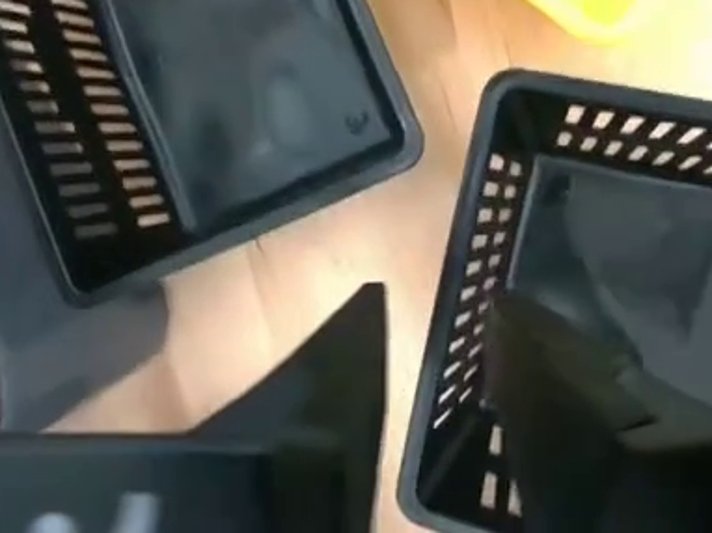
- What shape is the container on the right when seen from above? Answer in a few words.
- Rectangular with rounded corners
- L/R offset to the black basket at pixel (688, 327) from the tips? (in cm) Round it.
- Right by 9 cm.
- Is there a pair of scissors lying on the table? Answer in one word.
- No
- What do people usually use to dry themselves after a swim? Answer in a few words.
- A towel
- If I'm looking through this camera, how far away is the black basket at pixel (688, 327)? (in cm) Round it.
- Approx. 19 cm.
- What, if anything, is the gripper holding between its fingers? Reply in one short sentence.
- The gripper doesn't appear to be holding anything.
